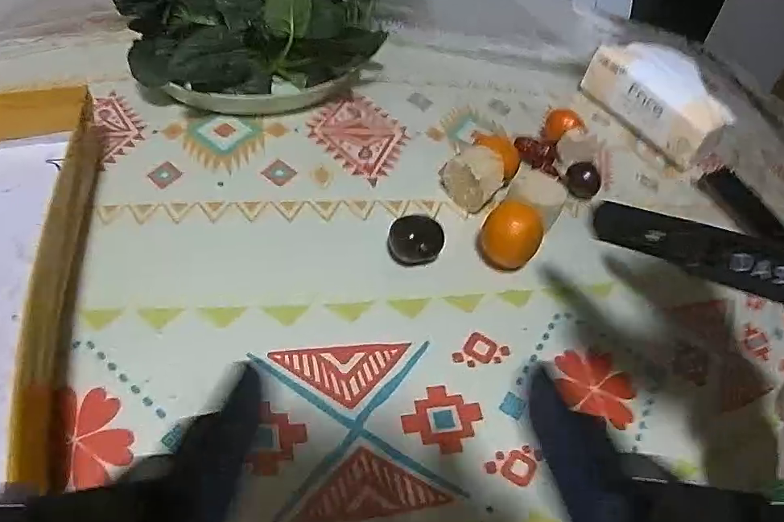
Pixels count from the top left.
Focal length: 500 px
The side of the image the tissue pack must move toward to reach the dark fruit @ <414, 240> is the left.
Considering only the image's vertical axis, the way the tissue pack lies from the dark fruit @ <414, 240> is up.
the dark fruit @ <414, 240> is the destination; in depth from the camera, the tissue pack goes closer
